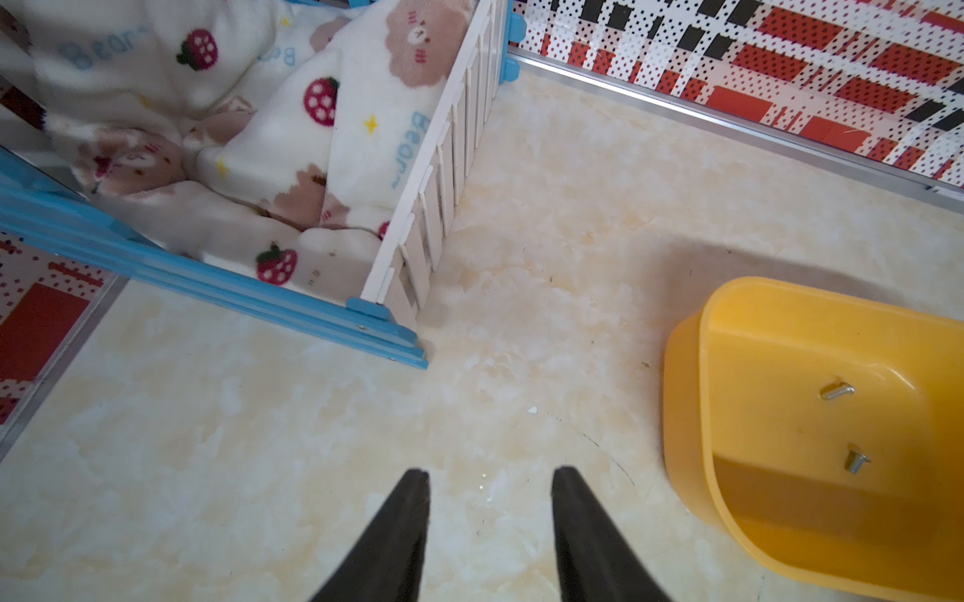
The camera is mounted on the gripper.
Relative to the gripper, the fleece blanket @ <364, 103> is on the left.
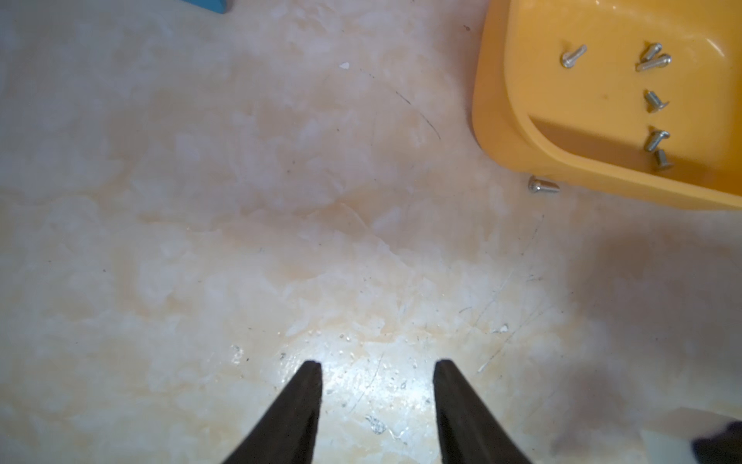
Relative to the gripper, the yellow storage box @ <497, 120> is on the right.
